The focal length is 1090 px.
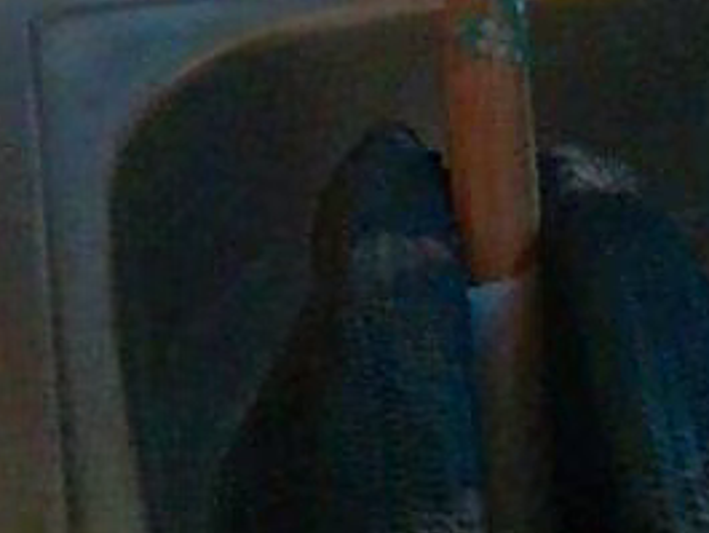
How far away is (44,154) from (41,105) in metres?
0.03

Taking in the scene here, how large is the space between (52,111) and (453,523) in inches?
10.54

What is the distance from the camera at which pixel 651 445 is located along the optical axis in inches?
2.43

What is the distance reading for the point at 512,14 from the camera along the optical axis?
90 mm

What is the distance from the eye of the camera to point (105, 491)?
20.1cm

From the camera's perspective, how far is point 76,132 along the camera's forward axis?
0.30 meters

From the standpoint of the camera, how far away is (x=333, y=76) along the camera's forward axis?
371 mm

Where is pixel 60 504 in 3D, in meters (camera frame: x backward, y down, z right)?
(-0.197, 0.041, -0.052)

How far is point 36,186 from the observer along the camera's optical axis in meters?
0.28

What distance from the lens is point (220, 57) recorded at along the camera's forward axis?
341mm

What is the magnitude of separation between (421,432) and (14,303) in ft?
0.63

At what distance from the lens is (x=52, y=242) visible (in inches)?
10.12

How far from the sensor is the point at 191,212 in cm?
33.0

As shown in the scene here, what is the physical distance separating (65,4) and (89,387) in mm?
179

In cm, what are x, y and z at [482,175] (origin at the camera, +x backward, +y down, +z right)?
(-8.4, -0.7, 1.0)

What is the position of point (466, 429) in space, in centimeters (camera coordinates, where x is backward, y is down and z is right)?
(-6.4, 0.9, 0.7)
